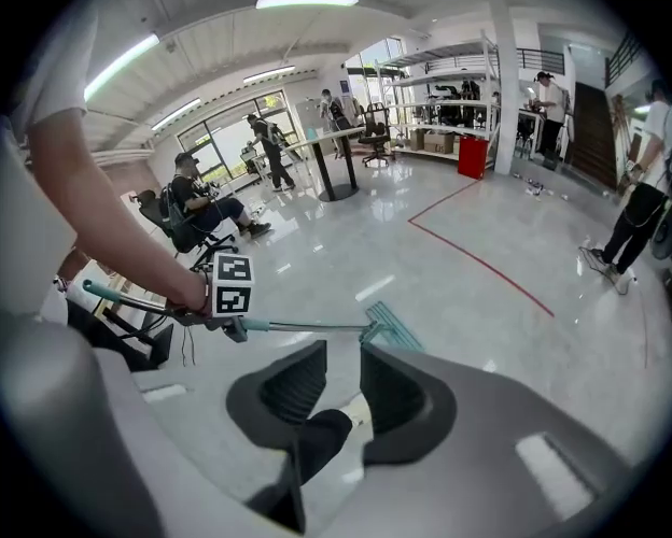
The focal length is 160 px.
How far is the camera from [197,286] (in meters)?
0.214

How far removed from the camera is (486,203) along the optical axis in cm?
112.9

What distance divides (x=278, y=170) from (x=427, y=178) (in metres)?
2.246

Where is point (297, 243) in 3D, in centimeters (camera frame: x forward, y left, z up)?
(137.8, 33.1, 21.8)

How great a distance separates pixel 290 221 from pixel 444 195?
162.0 cm

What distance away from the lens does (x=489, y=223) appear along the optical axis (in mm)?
974

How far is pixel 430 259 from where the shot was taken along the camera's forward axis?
0.917 meters

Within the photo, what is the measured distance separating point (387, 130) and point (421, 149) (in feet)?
2.096

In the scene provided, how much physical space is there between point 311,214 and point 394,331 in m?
1.399

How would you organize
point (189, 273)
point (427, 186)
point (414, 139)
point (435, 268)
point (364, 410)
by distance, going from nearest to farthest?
point (189, 273), point (364, 410), point (435, 268), point (427, 186), point (414, 139)

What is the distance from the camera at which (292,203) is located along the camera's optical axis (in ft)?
6.673

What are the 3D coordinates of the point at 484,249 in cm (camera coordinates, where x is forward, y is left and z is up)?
(84.6, -97.5, 13.0)

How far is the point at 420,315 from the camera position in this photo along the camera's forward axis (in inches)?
28.42

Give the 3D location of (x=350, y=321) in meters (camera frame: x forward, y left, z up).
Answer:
(0.809, -0.074, -0.268)

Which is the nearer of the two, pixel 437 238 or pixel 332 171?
pixel 437 238

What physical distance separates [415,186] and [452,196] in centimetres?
43.2

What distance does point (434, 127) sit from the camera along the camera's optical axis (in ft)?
5.439

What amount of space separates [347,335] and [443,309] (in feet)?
1.618

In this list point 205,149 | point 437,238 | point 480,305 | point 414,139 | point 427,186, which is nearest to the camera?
point 480,305

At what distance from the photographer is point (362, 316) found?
80.7 cm

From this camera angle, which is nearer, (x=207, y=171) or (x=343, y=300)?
(x=343, y=300)

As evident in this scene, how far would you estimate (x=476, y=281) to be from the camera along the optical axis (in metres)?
0.734

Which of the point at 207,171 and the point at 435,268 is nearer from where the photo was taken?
the point at 435,268
